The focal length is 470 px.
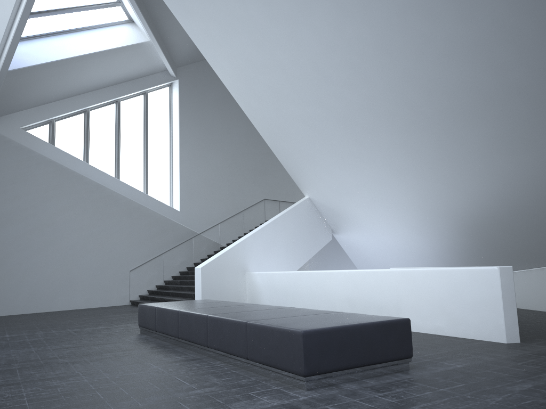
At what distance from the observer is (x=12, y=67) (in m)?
14.0

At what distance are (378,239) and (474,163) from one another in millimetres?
6912

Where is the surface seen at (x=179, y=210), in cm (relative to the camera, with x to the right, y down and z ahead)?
(-397, 24, 2006)

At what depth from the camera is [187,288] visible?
1577 centimetres

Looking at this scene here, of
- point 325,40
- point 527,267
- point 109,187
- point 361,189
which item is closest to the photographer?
point 325,40

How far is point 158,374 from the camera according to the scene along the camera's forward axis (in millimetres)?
5486

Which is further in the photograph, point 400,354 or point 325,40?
point 325,40

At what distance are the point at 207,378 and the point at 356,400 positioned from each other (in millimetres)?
1807

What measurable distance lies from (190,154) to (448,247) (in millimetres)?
11952

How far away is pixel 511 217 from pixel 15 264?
565 inches

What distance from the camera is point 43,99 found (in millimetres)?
16132

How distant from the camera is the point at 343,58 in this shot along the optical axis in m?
9.45

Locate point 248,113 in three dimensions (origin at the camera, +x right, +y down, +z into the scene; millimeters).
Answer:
(-771, -2827, 14703)

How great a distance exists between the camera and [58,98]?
16642mm

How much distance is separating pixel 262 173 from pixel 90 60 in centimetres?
1028

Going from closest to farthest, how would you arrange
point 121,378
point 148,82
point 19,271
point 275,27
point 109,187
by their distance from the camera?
point 121,378
point 275,27
point 19,271
point 109,187
point 148,82

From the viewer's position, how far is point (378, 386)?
461 centimetres

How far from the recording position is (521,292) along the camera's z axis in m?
11.5

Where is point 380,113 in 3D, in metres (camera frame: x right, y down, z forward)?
(2.30, -1.94, 10.12)

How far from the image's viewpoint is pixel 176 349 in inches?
286

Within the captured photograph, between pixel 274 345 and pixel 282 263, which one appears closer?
pixel 274 345

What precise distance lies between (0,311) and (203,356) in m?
11.1

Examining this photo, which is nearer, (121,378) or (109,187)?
(121,378)
